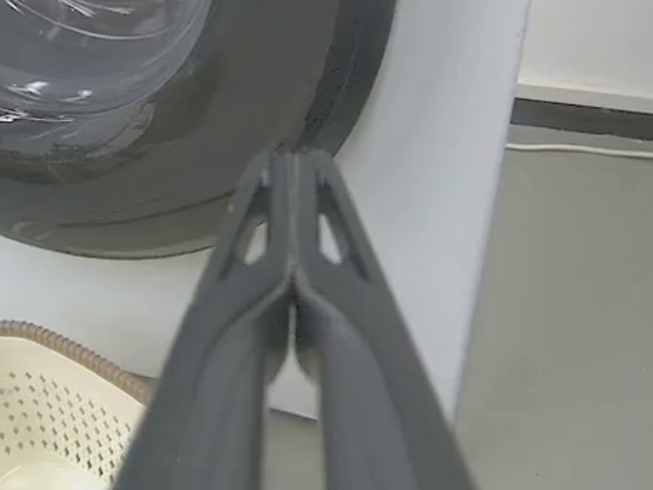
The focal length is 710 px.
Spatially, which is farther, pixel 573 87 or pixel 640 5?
pixel 573 87

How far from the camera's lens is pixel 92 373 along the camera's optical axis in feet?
1.780

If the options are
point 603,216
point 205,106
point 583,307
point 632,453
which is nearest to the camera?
point 205,106

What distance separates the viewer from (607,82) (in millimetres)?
927

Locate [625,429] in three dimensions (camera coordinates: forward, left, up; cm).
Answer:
(67.5, -26.6, -16.2)

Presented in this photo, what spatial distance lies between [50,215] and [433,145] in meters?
0.259

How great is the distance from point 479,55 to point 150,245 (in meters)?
0.240

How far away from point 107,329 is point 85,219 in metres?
0.198

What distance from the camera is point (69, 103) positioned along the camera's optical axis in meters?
0.450

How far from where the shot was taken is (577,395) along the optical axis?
0.700 m

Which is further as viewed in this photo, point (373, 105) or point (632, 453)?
point (632, 453)

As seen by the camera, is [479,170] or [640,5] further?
[640,5]

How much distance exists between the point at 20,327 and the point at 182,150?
0.251 metres

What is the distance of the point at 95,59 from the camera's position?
0.453 metres

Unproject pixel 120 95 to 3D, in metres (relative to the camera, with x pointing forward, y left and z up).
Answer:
(0.435, 0.133, 0.096)

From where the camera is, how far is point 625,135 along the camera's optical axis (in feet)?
3.163

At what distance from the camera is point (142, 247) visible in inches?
18.23

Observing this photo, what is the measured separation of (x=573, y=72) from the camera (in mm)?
927

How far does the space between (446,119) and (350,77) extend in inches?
3.30

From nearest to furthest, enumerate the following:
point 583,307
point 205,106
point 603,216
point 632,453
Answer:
point 205,106 < point 632,453 < point 583,307 < point 603,216

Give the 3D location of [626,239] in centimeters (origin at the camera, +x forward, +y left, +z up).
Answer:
(84.3, -34.6, 0.9)

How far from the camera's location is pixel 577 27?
88.5 cm

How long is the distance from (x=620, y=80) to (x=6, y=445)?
0.826 m
